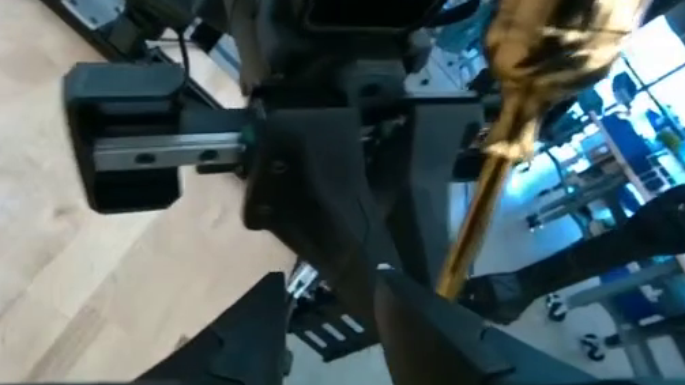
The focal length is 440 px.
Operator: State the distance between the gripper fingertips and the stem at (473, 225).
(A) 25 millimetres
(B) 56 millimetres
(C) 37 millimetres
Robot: C
